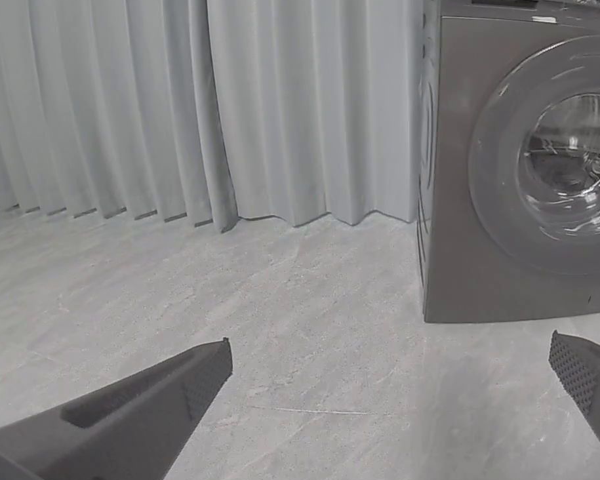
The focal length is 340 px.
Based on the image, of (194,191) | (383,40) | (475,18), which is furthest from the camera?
(194,191)

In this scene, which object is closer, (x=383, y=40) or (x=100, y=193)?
(x=383, y=40)

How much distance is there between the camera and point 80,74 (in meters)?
1.219

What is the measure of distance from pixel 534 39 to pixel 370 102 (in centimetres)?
68.8

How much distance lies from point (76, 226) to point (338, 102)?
4.432 ft

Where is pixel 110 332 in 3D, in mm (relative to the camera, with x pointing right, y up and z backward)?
(-544, -274, -951)

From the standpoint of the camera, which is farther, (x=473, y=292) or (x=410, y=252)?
(x=410, y=252)

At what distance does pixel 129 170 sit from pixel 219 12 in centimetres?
75.6

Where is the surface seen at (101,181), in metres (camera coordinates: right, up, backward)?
(-0.911, 0.229, -1.484)

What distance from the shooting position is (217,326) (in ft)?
3.094

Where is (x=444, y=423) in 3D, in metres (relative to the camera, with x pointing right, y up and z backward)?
(0.264, -0.376, -0.608)

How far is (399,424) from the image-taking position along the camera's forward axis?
0.631 m

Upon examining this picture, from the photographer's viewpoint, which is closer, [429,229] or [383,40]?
[429,229]

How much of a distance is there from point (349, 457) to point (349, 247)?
2.297ft

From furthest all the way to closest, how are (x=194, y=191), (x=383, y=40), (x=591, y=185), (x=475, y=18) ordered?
1. (x=194, y=191)
2. (x=383, y=40)
3. (x=591, y=185)
4. (x=475, y=18)

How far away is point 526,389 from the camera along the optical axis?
2.007 feet

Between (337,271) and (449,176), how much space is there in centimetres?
55.4

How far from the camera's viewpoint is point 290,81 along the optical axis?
104.6 centimetres

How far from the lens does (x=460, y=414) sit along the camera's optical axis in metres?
0.614

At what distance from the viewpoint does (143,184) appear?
4.737 feet

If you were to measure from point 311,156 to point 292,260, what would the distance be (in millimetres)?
374

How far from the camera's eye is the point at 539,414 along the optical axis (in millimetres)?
559

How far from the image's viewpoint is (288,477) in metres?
0.584
